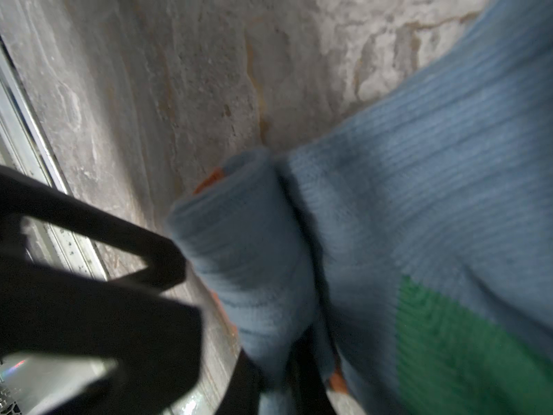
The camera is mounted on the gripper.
What's the z-distance of the spot at (272, 150) from the camera? Answer: 88 mm
Which sits further from the lens, the spot at (51, 63) or the spot at (293, 82)? Answer: the spot at (51, 63)
Guess how far the spot at (188, 121) is from the lens. Answer: 101 mm
From where the camera is, is the spot at (307, 88) the more distant one compared to the spot at (88, 61)? Reply YES or NO. Answer: NO
how far away is the spot at (302, 30) from the camera in this shot Answer: 73 mm
What's the length of the vector from the spot at (51, 63) to the spot at (88, 61)? Answer: 37 mm
Find the distance between the spot at (293, 82) and the spot at (272, 150). Answer: 23 mm
